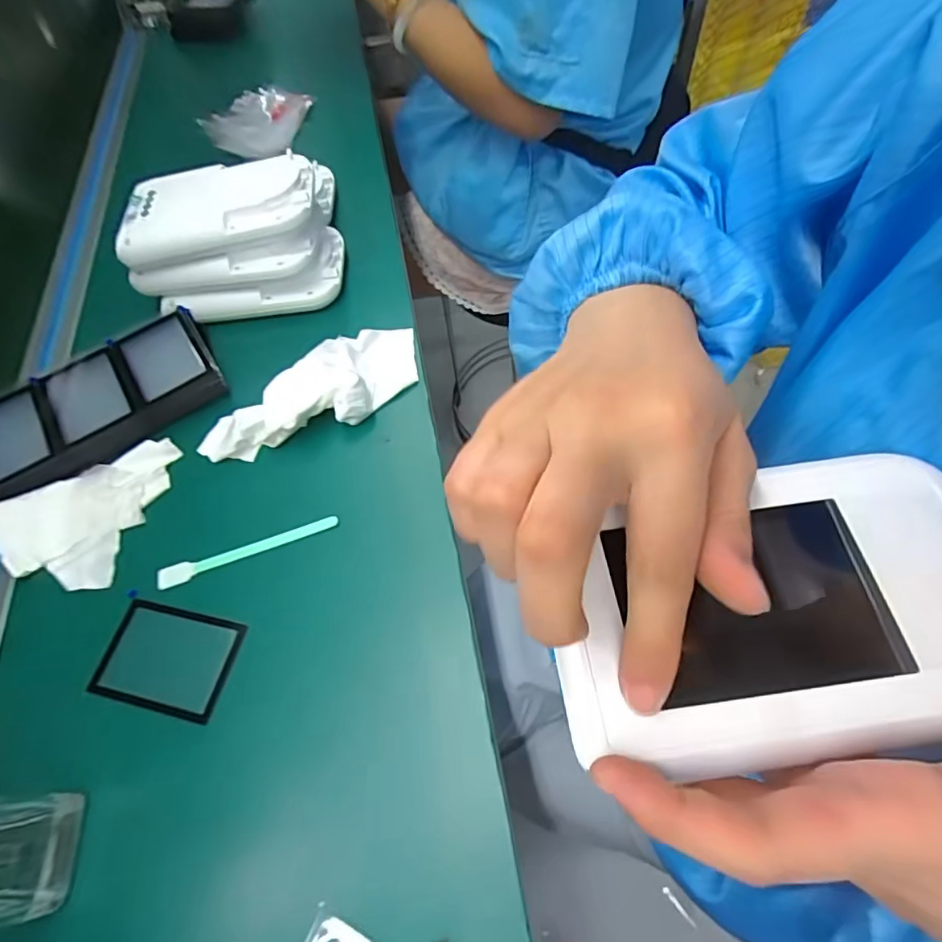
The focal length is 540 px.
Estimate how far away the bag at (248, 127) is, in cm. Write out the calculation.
Edges: (221, 150), (309, 95)
Actual span ≈ 11.6 cm
Span in the image = √((309 - 221)² + (150 - 95)²) = 104 px
Depth = focal length × actual span / span in the image = 540 × 11.6 / 104 = 60.2 cm
